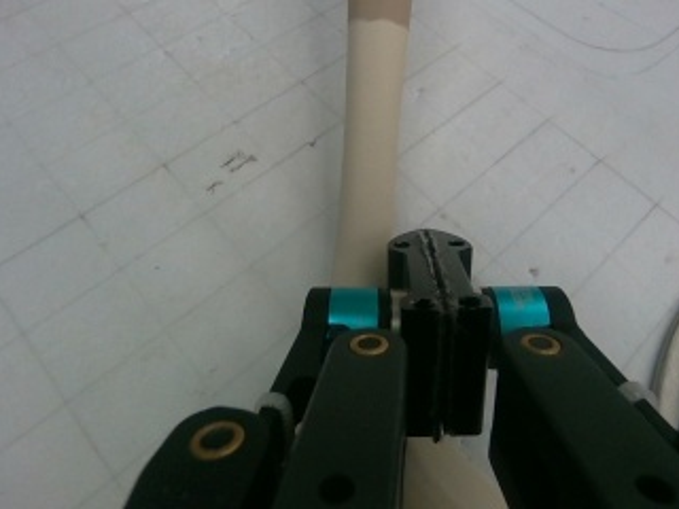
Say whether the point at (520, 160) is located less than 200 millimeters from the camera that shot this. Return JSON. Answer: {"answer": true}
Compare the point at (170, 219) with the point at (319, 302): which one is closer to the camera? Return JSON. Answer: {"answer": "point at (319, 302)"}
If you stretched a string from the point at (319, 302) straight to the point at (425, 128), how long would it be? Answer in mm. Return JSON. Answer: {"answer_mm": 77}
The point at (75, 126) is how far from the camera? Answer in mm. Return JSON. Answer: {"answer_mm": 133}
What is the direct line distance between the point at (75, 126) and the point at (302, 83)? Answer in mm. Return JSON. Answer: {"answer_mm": 64}
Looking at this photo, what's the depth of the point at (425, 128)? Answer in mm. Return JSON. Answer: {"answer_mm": 133}
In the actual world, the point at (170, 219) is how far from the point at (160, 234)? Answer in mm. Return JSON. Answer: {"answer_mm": 5}
